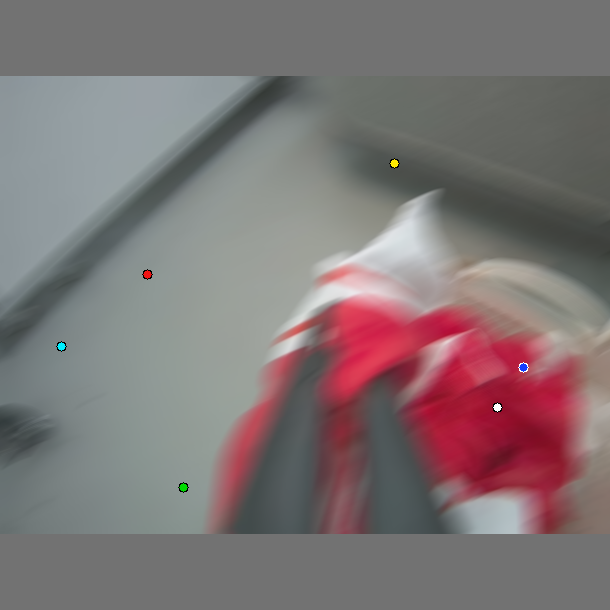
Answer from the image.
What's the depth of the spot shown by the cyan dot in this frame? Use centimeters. 49.7
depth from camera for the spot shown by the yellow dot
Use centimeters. 42.9
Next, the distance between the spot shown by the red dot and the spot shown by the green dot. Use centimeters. 32.2
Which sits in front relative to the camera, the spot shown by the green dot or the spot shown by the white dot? spot shown by the white dot
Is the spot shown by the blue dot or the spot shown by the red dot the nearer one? spot shown by the blue dot
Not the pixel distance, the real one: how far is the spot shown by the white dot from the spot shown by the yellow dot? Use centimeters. 34.4
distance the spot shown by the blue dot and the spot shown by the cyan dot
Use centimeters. 60.6
